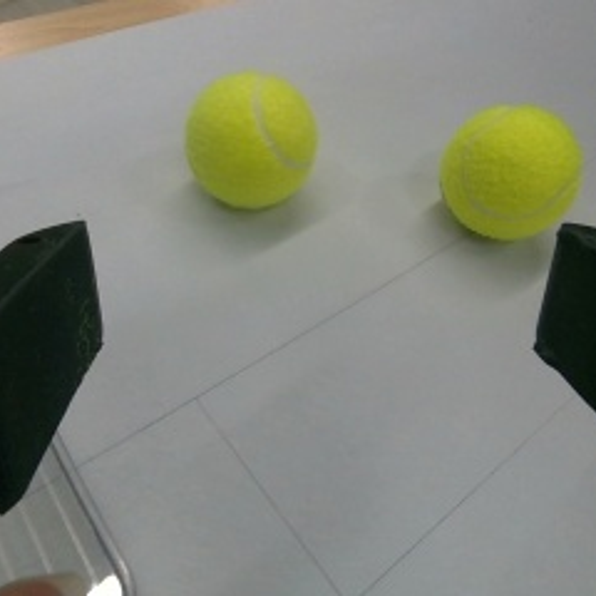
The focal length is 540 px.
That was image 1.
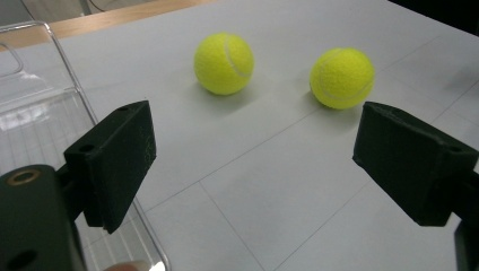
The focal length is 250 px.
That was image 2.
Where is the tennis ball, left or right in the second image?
right
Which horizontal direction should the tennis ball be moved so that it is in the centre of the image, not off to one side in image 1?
left
